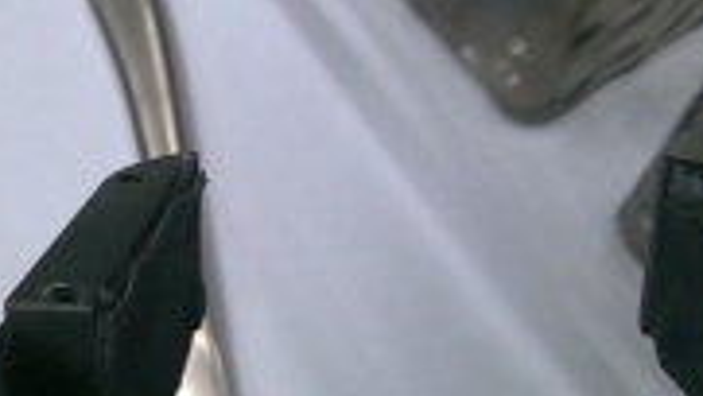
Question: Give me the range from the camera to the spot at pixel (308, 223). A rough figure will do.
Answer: It's 21 cm away.

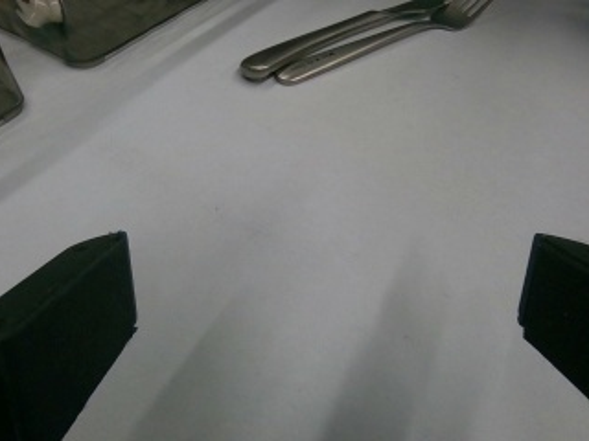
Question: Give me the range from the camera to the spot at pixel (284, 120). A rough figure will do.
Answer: It's 18 cm away.

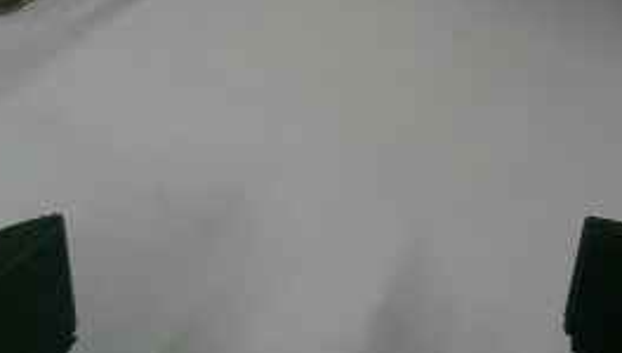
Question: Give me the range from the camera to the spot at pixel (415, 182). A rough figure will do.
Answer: It's 17 cm away.

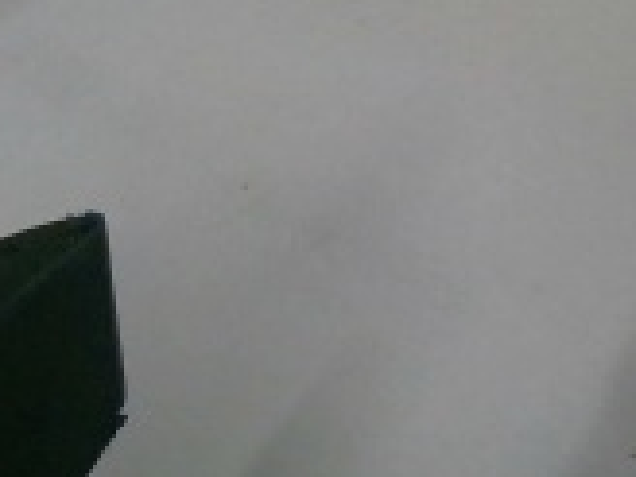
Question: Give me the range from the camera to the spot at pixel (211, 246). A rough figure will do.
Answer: It's 15 cm away.

